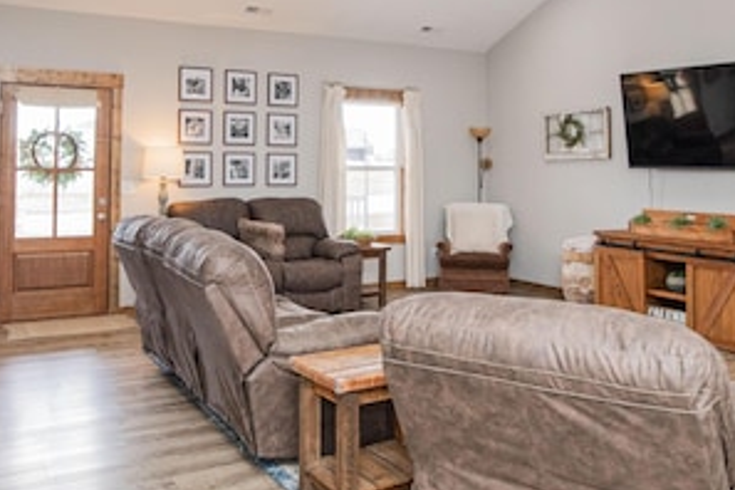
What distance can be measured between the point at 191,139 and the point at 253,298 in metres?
4.36

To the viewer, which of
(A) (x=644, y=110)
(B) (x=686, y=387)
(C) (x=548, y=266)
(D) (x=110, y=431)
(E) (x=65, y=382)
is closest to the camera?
(B) (x=686, y=387)

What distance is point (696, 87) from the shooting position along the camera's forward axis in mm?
6404

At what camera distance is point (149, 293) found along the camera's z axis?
191 inches

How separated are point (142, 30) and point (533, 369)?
20.3ft

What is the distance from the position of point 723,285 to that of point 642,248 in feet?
2.59

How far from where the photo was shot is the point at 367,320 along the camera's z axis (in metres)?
3.83

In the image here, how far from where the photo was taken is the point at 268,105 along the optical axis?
7.90 metres

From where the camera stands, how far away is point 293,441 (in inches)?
148

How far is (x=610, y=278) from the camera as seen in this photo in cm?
678

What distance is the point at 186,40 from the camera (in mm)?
7404

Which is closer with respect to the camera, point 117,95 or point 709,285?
point 709,285

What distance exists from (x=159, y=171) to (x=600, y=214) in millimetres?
4313

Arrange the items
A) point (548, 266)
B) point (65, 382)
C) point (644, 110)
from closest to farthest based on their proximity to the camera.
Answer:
point (65, 382), point (644, 110), point (548, 266)

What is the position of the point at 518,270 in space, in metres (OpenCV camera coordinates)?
(1.72, 0.26, 8.79)

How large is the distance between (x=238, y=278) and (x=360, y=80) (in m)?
5.27

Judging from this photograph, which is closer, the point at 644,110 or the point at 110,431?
the point at 110,431

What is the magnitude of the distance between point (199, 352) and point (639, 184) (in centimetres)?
475

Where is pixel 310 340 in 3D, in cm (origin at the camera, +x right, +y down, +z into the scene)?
(-26, 42, 361)

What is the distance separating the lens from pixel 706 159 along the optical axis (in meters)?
6.49

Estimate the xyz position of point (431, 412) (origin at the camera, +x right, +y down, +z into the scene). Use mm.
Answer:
(201, 505, 2463)

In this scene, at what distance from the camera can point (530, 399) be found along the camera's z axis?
2.20 m

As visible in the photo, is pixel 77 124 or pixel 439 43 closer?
pixel 77 124
